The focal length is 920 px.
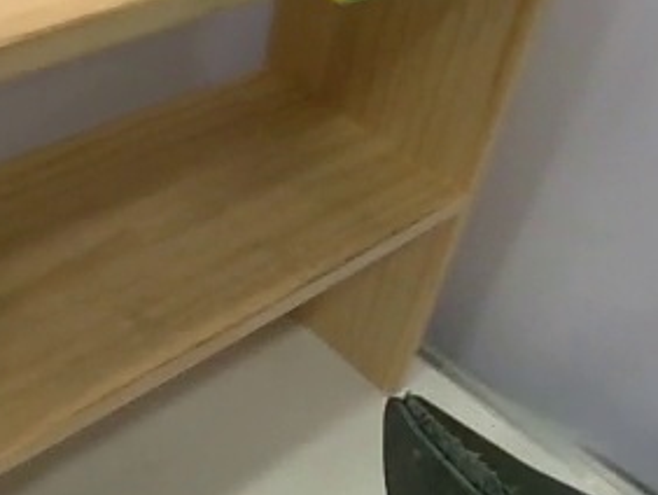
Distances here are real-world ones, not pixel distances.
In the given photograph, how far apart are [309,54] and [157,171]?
165mm

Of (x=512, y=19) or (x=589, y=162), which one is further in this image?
(x=589, y=162)

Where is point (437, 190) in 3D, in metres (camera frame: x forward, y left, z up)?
(0.647, -0.072, 0.038)

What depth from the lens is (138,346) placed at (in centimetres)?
48.5

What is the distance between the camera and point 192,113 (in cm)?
66.3

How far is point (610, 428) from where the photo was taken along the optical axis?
2.668 feet

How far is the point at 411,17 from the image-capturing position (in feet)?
2.039

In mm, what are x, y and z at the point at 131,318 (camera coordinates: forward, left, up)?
(499, 109, -39)

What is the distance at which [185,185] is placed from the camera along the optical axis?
0.598 metres

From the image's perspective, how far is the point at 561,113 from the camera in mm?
723

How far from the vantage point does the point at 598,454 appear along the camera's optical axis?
2.667ft

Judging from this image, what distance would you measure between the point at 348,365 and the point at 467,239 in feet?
0.501

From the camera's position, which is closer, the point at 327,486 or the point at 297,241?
the point at 297,241

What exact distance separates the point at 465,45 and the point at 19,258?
306 mm

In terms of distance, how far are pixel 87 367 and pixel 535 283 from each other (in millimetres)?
450

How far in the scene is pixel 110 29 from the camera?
32.1 cm

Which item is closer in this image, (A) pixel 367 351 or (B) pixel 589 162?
(B) pixel 589 162

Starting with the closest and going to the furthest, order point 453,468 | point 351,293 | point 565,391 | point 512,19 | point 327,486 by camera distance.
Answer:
1. point 453,468
2. point 512,19
3. point 327,486
4. point 351,293
5. point 565,391

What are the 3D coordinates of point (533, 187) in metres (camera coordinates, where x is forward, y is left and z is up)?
(0.765, -0.159, 0.046)

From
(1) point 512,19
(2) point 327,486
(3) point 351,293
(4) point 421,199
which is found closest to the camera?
(1) point 512,19

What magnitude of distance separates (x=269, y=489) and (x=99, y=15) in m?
0.457

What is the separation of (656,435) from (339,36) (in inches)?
16.38

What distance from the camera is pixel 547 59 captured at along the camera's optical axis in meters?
0.712
